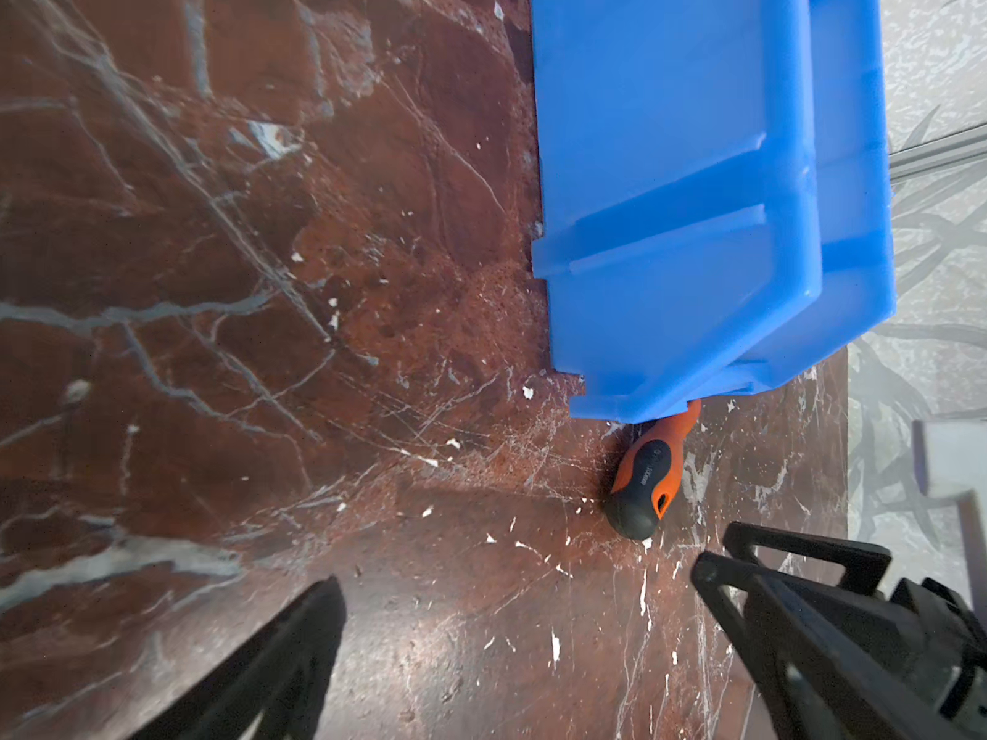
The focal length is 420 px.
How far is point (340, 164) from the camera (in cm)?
13.6
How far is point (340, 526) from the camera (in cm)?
13.2
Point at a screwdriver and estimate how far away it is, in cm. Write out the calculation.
Pixel: (646, 486)
Endpoints: (625, 455), (681, 474)
Apparent size = √((681 − 625)² + (474 − 455)²) = 59 px
Physical size ≈ 3.0 cm
Distance from the camera = focal length × physical size / apparent size = 420 × 3.0 / 59 = 21.4 cm
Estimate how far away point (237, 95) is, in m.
0.117
